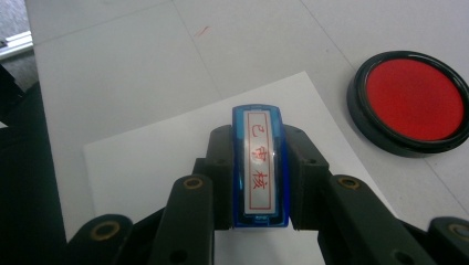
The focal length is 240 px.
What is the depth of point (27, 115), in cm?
25.7
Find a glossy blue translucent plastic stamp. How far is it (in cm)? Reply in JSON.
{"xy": [261, 209], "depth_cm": 8.2}
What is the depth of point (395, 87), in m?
0.145
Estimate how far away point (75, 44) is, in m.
0.174
